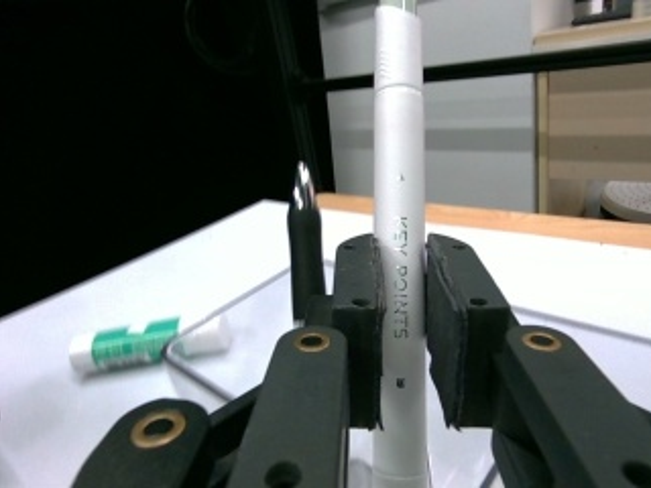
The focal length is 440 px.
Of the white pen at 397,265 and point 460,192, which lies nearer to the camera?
white pen at 397,265
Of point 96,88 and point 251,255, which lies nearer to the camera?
point 251,255
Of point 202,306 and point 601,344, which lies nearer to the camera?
point 601,344
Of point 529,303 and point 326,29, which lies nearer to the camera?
point 529,303
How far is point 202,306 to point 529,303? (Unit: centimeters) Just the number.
24.5
